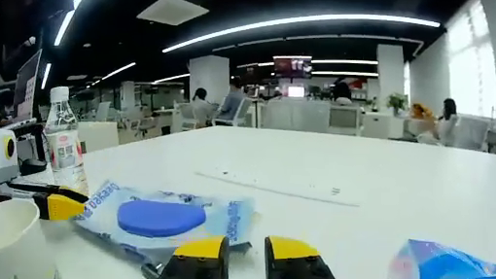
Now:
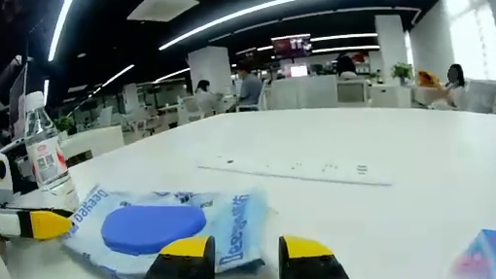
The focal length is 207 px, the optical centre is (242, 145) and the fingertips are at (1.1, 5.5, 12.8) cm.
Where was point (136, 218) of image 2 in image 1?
[150, 209]
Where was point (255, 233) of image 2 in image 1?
[246, 230]
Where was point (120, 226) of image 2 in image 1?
[133, 215]
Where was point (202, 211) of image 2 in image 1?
[203, 210]
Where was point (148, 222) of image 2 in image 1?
[160, 213]
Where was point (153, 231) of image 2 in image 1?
[165, 221]
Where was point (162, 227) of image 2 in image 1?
[173, 218]
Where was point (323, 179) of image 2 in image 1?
[302, 196]
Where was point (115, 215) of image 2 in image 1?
[127, 206]
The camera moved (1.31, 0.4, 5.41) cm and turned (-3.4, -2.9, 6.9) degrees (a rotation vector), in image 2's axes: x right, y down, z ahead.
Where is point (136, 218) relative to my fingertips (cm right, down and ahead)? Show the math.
Same point in image 1: (150, 209)
Lens distortion: too large to triangulate
Depth ≈ 16.5 cm
Right of the camera ≈ -9.9 cm
Down from the camera ≈ 6.8 cm
Offset = (right, down, depth) − fingertips = (-9.9, 6.8, 16.5) − (1.1, 5.5, 12.8) = (-11.0, 1.3, 3.7) cm
Is that point where the fingertips would close? no
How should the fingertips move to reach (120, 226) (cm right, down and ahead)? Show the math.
Same point in image 1: (133, 215)
Lens distortion: too large to triangulate
Depth ≈ 14.9 cm
Right of the camera ≈ -10.9 cm
Down from the camera ≈ 7.2 cm
Offset = (right, down, depth) − fingertips = (-10.9, 7.2, 14.9) − (1.1, 5.5, 12.8) = (-12.0, 1.7, 2.1) cm
Is that point where the fingertips would close? no
